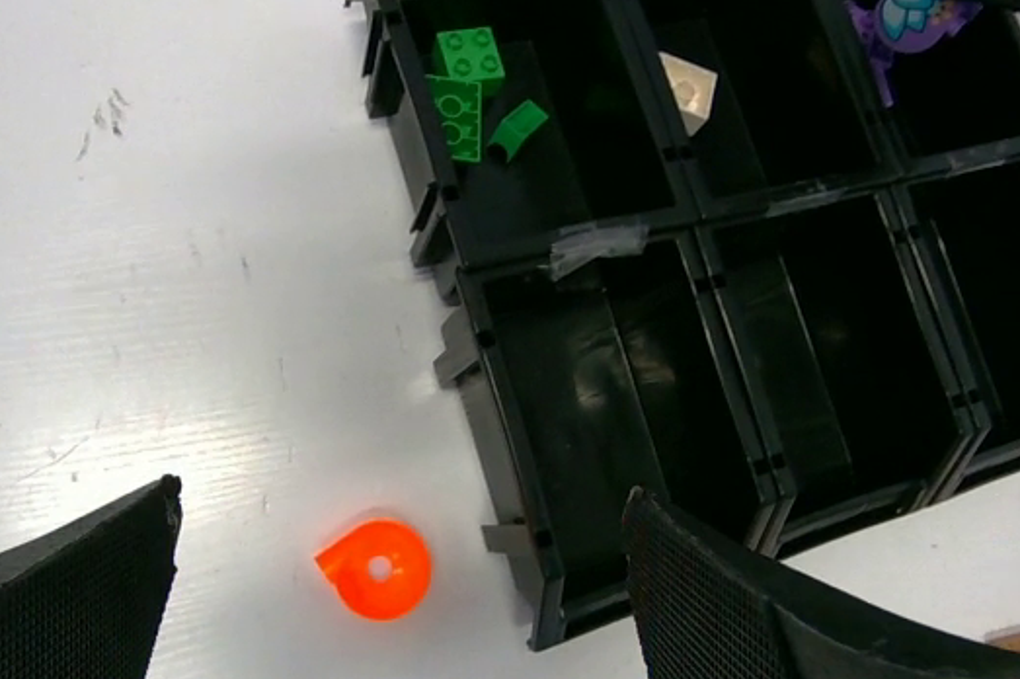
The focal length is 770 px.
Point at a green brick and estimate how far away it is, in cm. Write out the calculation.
Pixel: (467, 53)
Endpoints: (438, 66), (500, 60)
Span in the image = √((500 - 438)² + (66 - 60)²) = 62 px
True span ≈ 3.5 cm
Distance from the camera = focal length × true span / span in the image = 770 × 3.5 / 62 = 43.5 cm
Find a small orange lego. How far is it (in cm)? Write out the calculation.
Pixel: (377, 564)
Endpoints: (353, 529), (410, 610)
Span in the image = √((410 - 353)² + (610 - 529)²) = 99 px
True span ≈ 4.8 cm
Distance from the camera = focal length × true span / span in the image = 770 × 4.8 / 99 = 37.3 cm
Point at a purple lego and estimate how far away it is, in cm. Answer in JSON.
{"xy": [913, 14], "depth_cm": 39.7}
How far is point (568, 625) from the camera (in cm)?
36.4
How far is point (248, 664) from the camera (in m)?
0.364
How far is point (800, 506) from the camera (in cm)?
40.8
